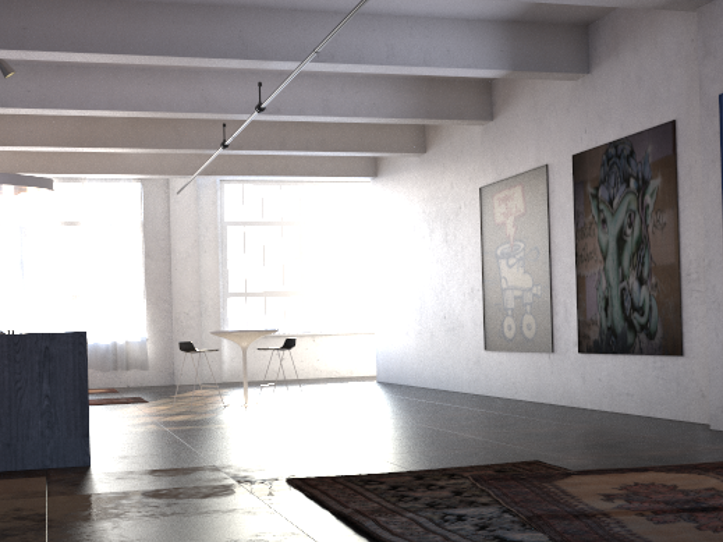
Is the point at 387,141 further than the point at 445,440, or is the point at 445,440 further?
the point at 387,141

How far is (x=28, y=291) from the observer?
2222cm

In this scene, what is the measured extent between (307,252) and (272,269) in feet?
2.43

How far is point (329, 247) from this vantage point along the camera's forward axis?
2388 centimetres

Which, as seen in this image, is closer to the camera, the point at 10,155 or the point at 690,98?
the point at 690,98

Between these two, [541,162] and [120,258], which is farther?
[120,258]

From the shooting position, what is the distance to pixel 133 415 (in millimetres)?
14399

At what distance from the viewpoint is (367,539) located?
17.5 feet

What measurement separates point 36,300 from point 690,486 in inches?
687

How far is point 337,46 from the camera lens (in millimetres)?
12002

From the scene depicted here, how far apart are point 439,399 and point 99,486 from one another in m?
8.16

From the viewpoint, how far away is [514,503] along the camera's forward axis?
603cm

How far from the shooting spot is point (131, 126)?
17268 millimetres

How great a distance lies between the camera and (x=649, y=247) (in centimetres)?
1136

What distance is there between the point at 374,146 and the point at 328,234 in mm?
5968

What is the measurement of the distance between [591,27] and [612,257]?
7.89 ft

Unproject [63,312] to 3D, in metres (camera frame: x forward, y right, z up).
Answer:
(22.49, -5.26, -0.75)

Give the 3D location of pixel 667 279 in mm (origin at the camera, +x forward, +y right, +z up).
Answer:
(11021, 2782, -73)

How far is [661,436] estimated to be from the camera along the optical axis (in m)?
9.40

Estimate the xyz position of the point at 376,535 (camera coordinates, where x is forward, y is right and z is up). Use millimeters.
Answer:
(5308, 67, -1143)

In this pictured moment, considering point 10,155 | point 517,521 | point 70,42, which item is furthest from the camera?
point 10,155

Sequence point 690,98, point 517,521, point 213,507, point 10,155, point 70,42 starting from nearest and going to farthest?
point 517,521, point 213,507, point 690,98, point 70,42, point 10,155

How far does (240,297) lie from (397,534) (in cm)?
1829
